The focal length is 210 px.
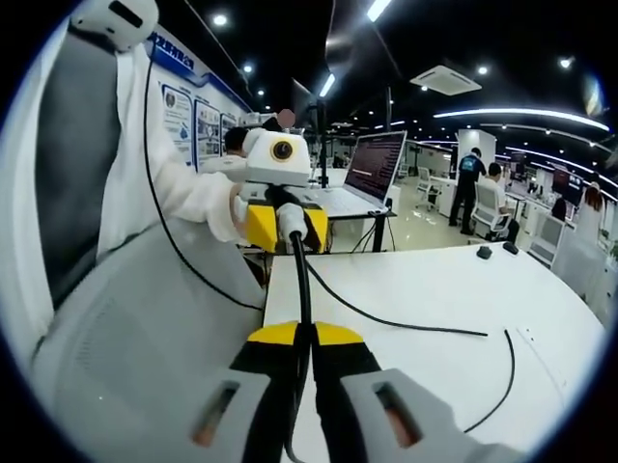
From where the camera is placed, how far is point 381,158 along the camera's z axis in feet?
1.964

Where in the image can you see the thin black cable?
(385, 322)

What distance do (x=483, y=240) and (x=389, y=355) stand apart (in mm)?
3164

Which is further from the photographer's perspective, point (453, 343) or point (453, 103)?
point (453, 103)

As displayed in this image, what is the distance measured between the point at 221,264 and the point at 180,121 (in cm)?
223.2

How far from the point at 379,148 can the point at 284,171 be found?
0.525 m

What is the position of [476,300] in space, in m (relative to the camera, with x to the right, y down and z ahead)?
(0.433, 0.177, 0.373)

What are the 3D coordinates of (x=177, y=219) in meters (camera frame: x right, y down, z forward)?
(-0.204, -0.020, 0.267)

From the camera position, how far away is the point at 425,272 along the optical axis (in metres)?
0.518

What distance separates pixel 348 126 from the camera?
4391 millimetres

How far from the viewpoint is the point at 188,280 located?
251 millimetres

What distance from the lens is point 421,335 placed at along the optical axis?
315 millimetres

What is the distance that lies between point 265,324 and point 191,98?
2.654 m

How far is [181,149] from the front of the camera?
1.772m

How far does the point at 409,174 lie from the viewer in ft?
16.299

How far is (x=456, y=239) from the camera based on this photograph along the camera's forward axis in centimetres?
253.0

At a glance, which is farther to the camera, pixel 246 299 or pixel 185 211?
pixel 246 299

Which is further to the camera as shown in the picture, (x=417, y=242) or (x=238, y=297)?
(x=417, y=242)
